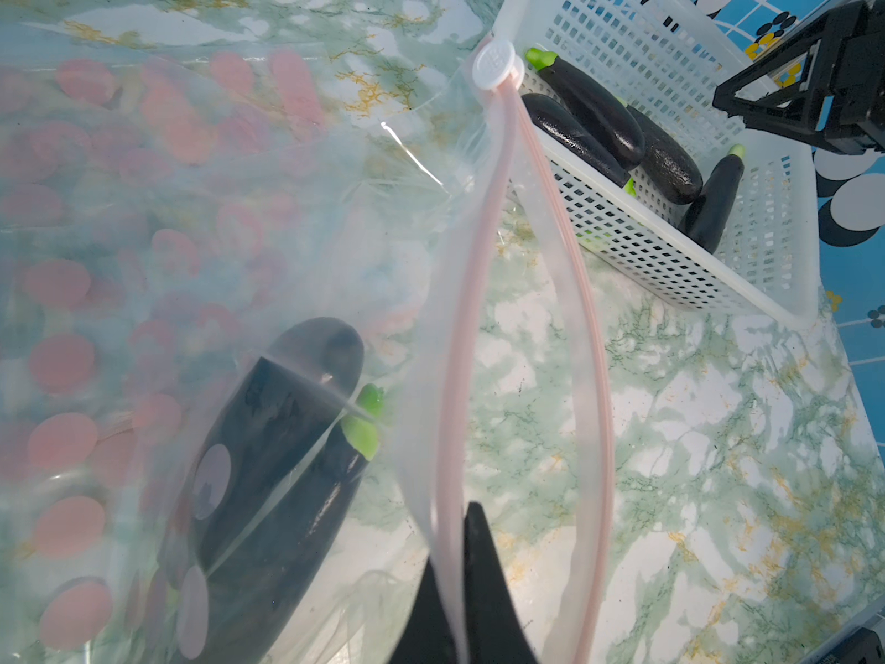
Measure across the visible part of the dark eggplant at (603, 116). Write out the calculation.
Physical size ≈ 15.2 cm
Edges: (538, 49), (643, 157)
Apparent size = sqrt((643 - 538)^2 + (157 - 49)^2) = 151 px
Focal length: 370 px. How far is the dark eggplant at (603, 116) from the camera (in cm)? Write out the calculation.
Distance = focal length * physical size / apparent size = 370 * 15.2 / 151 = 37.2 cm
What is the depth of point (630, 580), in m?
0.315
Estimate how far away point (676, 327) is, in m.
0.414
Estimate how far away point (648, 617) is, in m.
0.312
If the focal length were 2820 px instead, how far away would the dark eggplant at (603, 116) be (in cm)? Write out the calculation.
Distance = focal length * physical size / apparent size = 2820 * 15.2 / 151 = 283.9 cm
